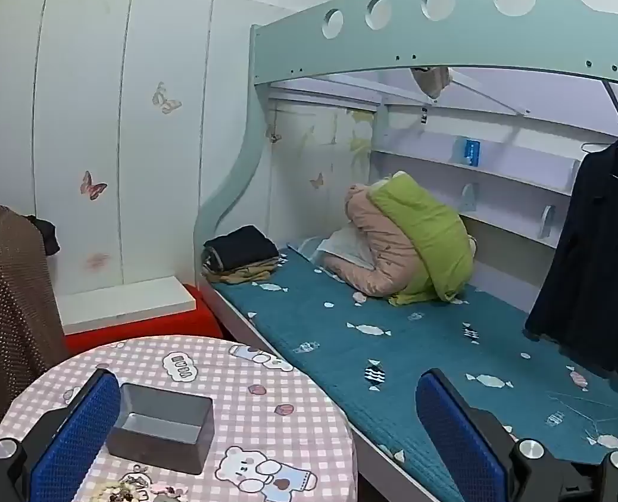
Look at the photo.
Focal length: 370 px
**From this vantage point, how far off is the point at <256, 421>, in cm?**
It's about 52.4 cm away.

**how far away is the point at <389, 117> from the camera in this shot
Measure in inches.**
About 86.8 in.

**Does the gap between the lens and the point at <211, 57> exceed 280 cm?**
no

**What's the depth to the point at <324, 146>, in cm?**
Roughly 207.1 cm.

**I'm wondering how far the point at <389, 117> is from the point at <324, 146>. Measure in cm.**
Just about 51.1 cm.

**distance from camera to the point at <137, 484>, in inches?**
Somewhere near 14.4 in.

